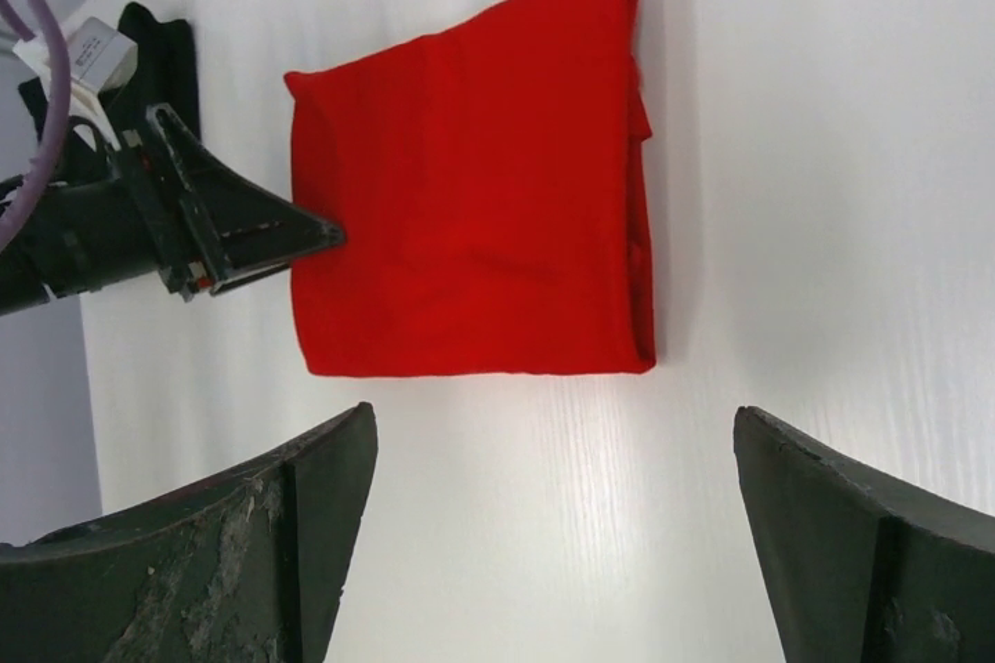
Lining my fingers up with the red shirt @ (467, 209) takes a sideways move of 0.058 m to the left.
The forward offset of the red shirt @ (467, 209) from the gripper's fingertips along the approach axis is 0.214 m.
